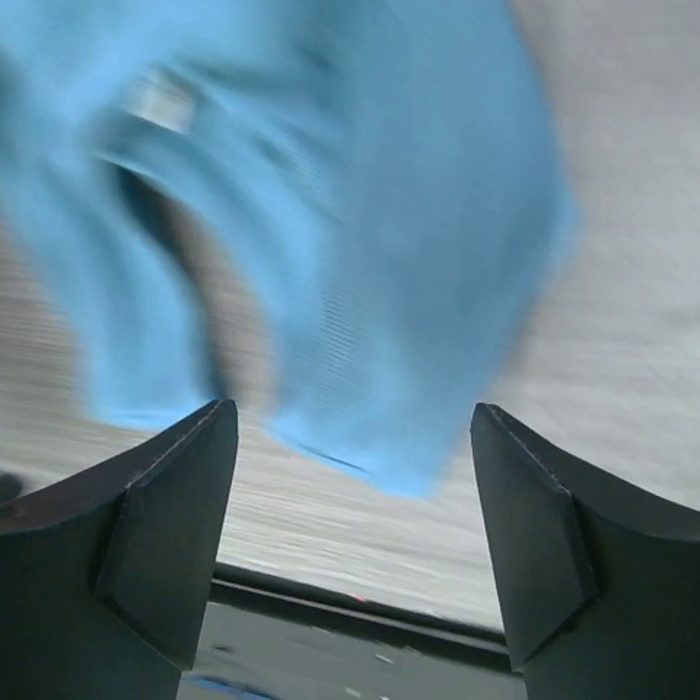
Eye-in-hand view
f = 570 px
Q: To pick up the small white label at (164, 102), how wide is it across in inches?
A: 0.8
